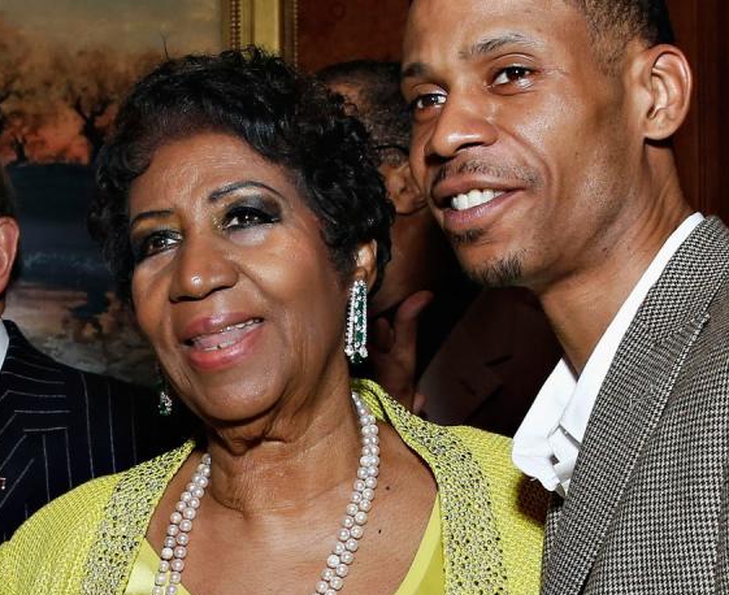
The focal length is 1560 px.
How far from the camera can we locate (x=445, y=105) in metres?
2.03

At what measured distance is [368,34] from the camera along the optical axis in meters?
4.38

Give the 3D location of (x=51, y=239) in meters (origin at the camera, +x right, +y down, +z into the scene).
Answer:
(-0.83, -0.15, 4.12)

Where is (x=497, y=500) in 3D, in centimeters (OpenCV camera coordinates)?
(19, 30, 229)

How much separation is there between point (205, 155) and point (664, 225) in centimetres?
72

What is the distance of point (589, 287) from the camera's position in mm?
2003

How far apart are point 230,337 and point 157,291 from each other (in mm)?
144

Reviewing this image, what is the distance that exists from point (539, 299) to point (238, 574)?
639 mm

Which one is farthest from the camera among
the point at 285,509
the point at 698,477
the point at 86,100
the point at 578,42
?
the point at 86,100

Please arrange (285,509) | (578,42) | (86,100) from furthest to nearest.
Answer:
1. (86,100)
2. (285,509)
3. (578,42)

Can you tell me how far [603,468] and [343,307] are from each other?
0.74 metres

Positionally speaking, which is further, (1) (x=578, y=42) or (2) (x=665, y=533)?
(1) (x=578, y=42)

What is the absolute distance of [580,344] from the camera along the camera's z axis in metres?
2.01

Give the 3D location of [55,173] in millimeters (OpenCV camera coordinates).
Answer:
(-827, -333, 4141)

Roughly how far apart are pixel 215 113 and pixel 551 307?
0.66 metres

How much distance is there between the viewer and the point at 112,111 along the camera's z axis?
13.8 ft

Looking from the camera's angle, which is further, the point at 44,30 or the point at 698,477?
the point at 44,30

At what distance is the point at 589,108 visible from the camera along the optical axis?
1992 millimetres

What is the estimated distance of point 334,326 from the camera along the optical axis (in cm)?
240

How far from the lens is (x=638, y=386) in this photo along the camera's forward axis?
70.5 inches

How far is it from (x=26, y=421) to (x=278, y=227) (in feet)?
2.51

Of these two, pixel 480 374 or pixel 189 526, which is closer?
pixel 189 526

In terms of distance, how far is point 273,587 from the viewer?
2279 mm
